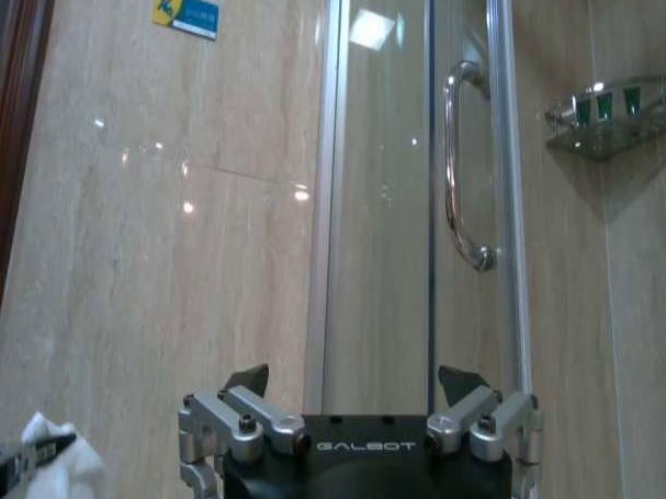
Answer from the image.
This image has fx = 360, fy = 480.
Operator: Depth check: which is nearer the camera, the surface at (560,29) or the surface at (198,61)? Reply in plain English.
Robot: The surface at (198,61).
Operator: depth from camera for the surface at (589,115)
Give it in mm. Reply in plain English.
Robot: It's 998 millimetres away.
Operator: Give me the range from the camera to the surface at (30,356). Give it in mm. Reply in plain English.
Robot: Depth: 572 millimetres.
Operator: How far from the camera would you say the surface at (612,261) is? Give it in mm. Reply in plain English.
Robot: Around 1025 millimetres.
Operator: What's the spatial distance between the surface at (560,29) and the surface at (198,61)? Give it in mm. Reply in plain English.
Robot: Close to 1091 millimetres.
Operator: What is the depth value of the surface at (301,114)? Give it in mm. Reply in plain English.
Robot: Somewhere near 784 millimetres.
